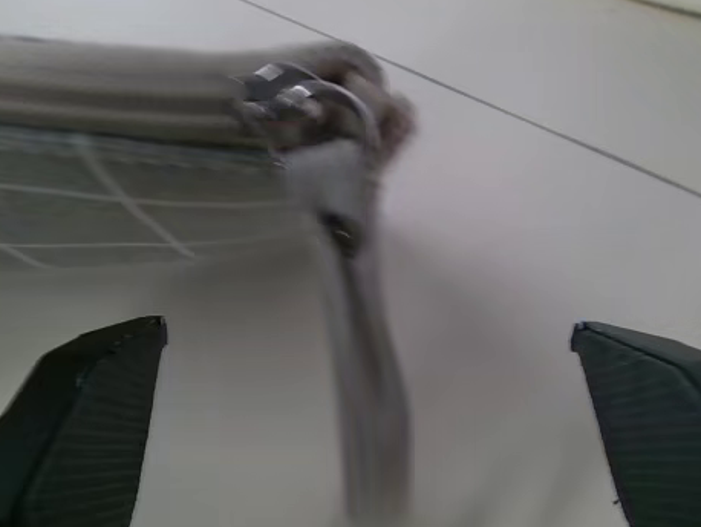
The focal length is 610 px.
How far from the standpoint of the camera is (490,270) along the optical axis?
0.164m

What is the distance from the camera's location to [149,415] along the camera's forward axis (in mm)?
88

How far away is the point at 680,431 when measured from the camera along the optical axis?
0.074 meters

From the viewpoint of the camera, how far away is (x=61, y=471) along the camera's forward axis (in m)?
0.060

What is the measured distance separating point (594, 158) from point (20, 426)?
18.7 centimetres

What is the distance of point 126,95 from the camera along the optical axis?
0.091 m

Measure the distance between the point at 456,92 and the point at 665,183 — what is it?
7.8 centimetres

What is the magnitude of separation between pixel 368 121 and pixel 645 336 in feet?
0.174

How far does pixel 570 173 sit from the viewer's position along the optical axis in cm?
19.7

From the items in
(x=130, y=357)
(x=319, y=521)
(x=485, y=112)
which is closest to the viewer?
(x=130, y=357)

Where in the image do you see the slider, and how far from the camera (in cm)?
(303, 97), 9.4 cm

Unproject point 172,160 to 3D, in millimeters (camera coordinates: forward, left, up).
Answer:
(97, 29, 17)

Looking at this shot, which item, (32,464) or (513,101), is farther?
(513,101)

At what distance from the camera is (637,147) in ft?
0.671

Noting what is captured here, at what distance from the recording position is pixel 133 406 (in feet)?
0.271

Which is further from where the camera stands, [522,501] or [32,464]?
[522,501]

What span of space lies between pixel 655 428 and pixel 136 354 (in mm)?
71

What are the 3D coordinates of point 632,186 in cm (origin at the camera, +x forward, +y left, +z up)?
(19.2, -8.6, 2.4)
